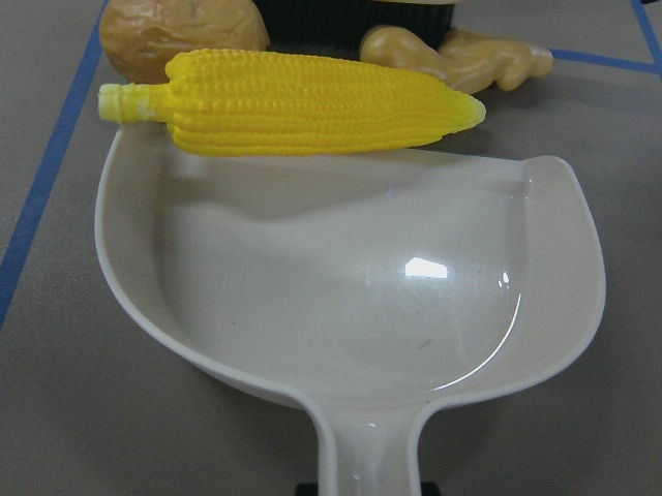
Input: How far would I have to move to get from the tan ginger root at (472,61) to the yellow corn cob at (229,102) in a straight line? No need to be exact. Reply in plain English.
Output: ~6 inches
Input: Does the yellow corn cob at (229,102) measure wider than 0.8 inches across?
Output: yes
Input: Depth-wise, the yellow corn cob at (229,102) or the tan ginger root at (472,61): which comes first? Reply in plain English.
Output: That would be the yellow corn cob.
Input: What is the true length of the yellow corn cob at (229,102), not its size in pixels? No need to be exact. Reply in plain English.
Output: Around 8 inches, longest side.
